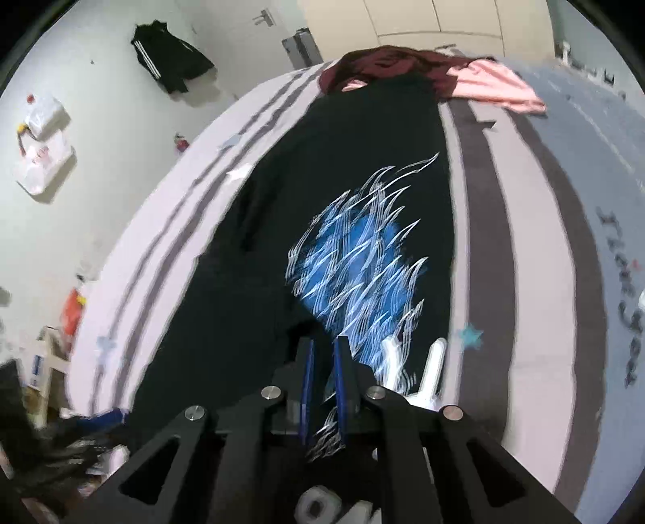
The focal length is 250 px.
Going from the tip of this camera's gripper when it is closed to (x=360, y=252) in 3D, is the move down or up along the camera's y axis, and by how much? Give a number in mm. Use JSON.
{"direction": "up", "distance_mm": 58}

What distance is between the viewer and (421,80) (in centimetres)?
31.2

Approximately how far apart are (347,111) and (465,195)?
0.815 feet

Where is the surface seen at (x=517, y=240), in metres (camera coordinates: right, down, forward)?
(0.165, -0.034, 0.161)

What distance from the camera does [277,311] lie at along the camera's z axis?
0.619 ft

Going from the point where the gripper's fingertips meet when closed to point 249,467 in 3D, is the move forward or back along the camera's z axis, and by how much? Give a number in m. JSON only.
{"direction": "back", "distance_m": 0.084}

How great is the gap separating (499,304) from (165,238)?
18.55 inches

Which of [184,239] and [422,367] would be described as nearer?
[422,367]

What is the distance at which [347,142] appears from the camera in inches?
10.90

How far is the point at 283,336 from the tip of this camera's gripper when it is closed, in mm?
56

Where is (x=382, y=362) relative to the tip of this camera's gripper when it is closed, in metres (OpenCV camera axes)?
(0.037, 0.015, 0.018)

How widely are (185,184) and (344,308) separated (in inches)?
20.06

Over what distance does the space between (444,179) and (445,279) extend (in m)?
0.107

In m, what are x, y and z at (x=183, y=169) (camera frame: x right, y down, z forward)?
(-0.383, -0.304, 0.562)

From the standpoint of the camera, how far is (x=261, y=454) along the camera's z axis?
0.168 feet

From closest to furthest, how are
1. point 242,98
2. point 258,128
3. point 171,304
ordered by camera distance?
1. point 171,304
2. point 258,128
3. point 242,98

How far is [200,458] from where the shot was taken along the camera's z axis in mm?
50

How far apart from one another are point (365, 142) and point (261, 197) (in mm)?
142

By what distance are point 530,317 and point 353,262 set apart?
0.145 m

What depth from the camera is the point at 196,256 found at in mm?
300

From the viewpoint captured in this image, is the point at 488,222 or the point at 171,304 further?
the point at 171,304

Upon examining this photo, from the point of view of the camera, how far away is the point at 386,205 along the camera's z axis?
0.201 metres

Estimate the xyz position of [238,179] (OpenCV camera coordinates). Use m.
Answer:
(-0.137, -0.165, 0.369)

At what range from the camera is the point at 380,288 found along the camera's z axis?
17.2 centimetres

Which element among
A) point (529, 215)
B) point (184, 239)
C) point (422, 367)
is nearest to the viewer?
point (422, 367)

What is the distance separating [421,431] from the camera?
0.206 feet

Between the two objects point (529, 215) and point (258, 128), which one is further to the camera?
point (258, 128)
